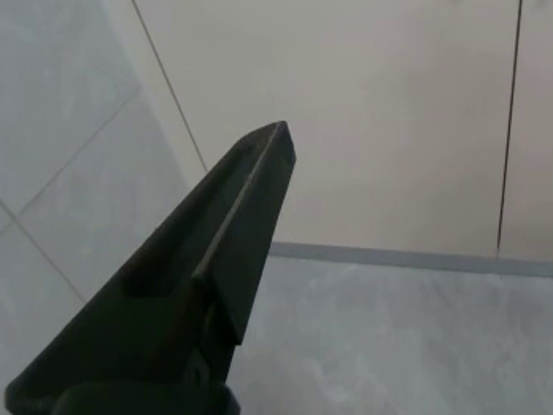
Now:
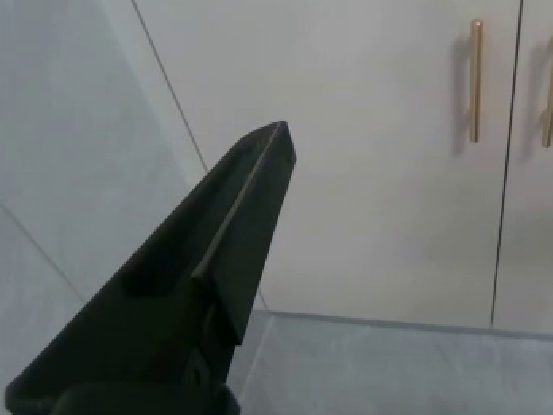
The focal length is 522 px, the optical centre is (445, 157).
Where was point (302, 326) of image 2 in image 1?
[278, 266]
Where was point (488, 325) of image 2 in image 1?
[494, 253]
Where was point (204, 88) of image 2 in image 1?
out of view
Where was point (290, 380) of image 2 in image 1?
[262, 324]
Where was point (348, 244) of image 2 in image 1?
[326, 140]
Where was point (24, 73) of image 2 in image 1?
out of view
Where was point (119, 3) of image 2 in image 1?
out of view
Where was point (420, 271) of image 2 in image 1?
[413, 177]
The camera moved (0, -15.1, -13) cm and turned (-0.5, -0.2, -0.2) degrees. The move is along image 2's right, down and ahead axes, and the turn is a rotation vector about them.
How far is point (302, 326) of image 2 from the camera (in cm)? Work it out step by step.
Same point in image 1: (278, 266)
Lens distortion: small
With the camera's turn undone = (278, 266) rotated by (0.5, 0.2, 0.2) degrees = (280, 261)
Disparity in y = 261 - 326 = -65 px
Pixels from centre = 261 - 157 = 104 px
Depth = (focal length · move down - pixels from centre · move ahead) / disparity = (522 · (-15.1) - 104 · (-13)) / (-65) = (-7882.2 - (-1352)) / (-65) = -6530.2 / (-65) = 100.5 cm
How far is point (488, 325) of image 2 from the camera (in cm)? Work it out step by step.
Same point in image 1: (494, 253)
Lens distortion: small
With the camera's turn undone = (494, 253) rotated by (0.5, 0.2, 0.2) degrees = (495, 249)
Disparity in y = 249 - 325 = -76 px
Pixels from centre = 249 - 157 = 92 px
Depth = (focal length · move down - pixels from centre · move ahead) / disparity = (522 · (-15.1) - 92 · (-13)) / (-76) = (-7882.2 - (-1196)) / (-76) = -6686.2 / (-76) = 88.0 cm
